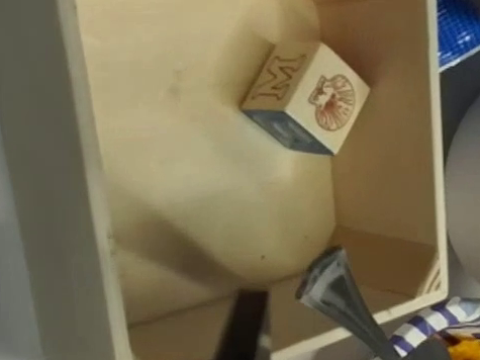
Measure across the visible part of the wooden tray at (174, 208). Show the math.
Real size ~ 14.3 cm
Opposite edges: (10, 172), (438, 101)
Apparent size = sqrt((438 - 10)**2 + (172 - 101)**2) = 434 px
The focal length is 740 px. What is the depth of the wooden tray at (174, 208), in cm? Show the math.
Distance = focal length * real size / apparent size = 740 * 14.3 / 434 = 24.4 cm
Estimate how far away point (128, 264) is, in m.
0.26
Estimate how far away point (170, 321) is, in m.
0.27
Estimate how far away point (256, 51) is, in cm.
28.0
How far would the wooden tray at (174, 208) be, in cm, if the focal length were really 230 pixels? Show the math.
Distance = focal length * real size / apparent size = 230 * 14.3 / 434 = 7.6 cm
